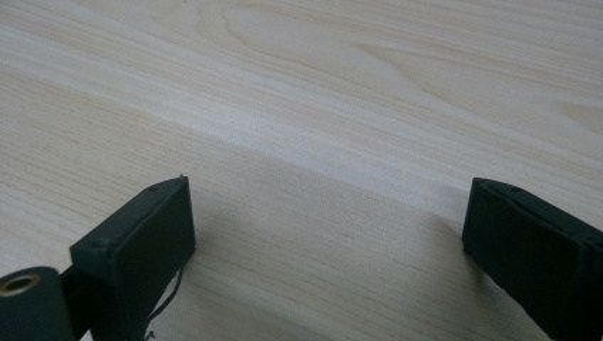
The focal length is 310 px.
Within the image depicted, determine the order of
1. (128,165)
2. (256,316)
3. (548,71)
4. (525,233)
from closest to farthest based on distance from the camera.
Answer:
(525,233) < (256,316) < (128,165) < (548,71)

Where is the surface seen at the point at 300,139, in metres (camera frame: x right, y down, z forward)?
(0.000, -0.012, 0.118)

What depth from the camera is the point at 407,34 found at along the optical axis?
14.5cm

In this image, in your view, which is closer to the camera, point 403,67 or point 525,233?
point 525,233

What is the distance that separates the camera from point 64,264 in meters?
0.096

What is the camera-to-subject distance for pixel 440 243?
0.328 ft

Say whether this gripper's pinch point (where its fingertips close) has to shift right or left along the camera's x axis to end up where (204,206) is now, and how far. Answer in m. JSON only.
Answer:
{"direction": "left", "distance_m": 0.042}

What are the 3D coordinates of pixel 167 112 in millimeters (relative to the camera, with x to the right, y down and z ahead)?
(-54, -23, 124)

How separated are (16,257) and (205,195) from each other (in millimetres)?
61

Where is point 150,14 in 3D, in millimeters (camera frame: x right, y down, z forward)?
(-75, -77, 152)

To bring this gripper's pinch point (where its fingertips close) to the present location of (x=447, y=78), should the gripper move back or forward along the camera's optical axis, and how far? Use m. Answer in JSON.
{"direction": "forward", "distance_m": 0.020}

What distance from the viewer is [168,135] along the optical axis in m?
0.119

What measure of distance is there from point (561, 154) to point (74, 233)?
17.5 cm

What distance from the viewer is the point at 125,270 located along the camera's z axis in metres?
0.056

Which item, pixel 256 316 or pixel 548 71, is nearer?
pixel 256 316

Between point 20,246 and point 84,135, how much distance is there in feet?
0.143

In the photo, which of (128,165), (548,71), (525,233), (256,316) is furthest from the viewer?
(548,71)

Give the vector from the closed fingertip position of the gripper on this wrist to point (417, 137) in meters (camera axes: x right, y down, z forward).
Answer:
(0.036, -0.019, 0.007)

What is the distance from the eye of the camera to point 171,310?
0.091 meters

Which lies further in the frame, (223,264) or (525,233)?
(223,264)

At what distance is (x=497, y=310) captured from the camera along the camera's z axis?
91mm

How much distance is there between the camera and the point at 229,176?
0.364ft

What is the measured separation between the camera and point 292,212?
0.345 ft

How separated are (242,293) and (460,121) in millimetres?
103

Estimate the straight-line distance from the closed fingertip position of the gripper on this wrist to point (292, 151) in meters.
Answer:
0.019

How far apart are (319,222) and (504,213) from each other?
53 millimetres
